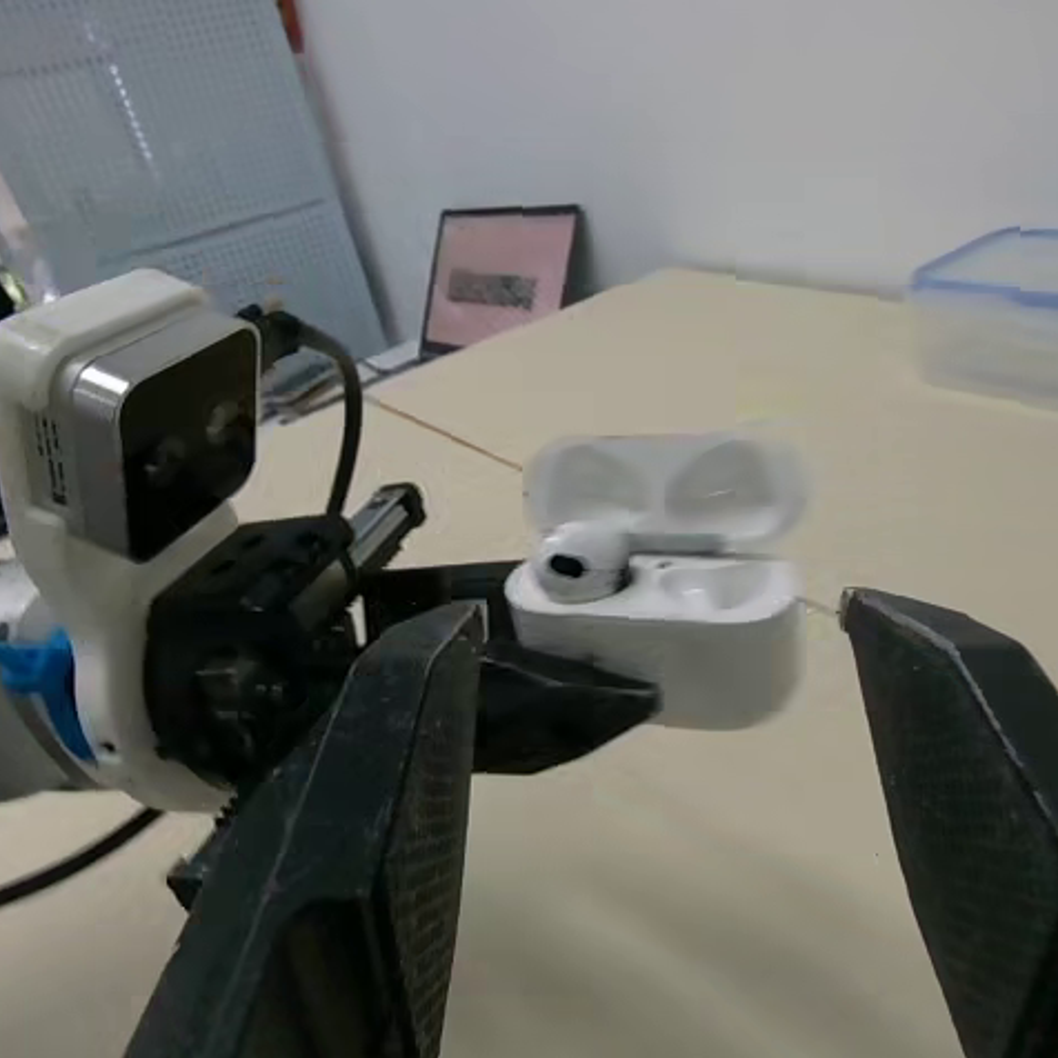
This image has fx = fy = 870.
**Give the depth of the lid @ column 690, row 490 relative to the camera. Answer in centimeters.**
Around 15.3 centimeters.

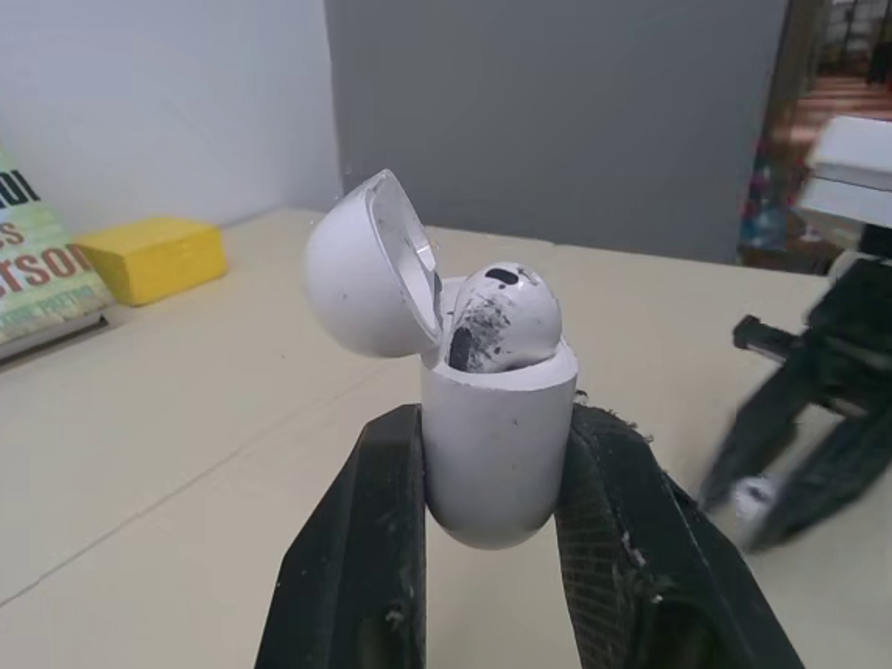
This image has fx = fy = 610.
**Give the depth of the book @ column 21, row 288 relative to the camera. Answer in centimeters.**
Around 44.6 centimeters.

